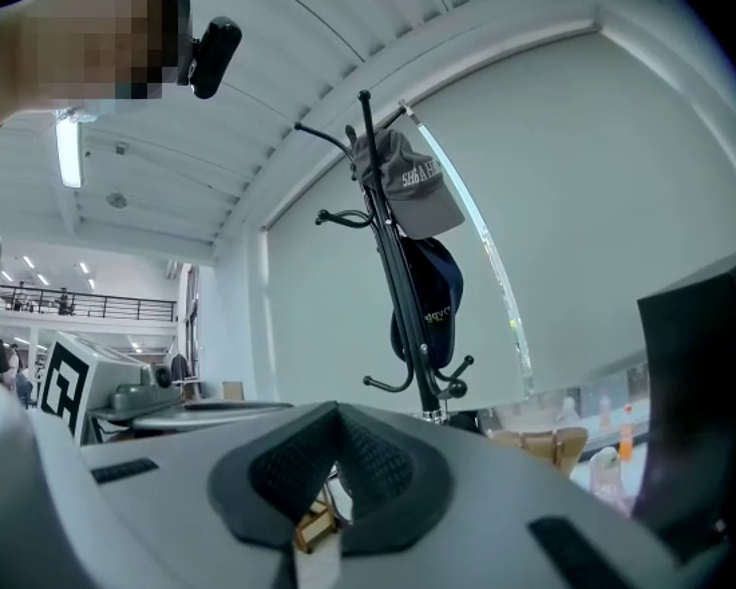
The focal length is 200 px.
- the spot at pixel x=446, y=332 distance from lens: 34.2 cm.
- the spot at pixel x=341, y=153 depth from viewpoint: 145.0 cm.
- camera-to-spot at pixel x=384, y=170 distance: 36.0 cm.
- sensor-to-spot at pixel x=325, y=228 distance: 148.4 cm.
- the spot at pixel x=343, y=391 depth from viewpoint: 119.2 cm.
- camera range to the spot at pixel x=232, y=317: 183.1 cm.
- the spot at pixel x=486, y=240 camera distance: 87.2 cm.
